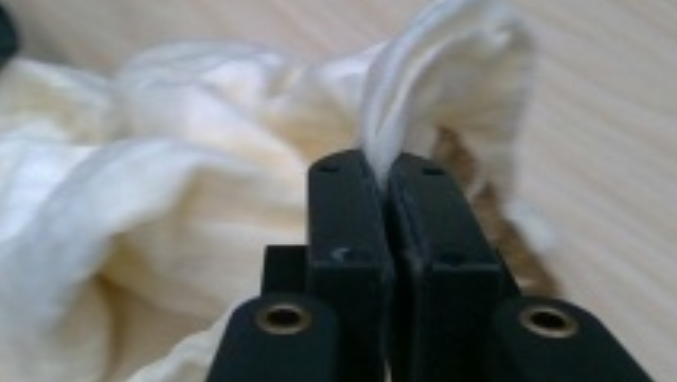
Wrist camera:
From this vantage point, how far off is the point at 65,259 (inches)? 5.6 inches.
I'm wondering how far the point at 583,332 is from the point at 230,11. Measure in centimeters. 22.2 centimeters.
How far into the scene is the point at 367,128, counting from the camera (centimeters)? 11.9 centimeters.
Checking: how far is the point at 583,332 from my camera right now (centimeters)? 7.0 centimeters.
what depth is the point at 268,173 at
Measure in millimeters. 147 millimeters.
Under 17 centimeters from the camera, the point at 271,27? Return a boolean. False
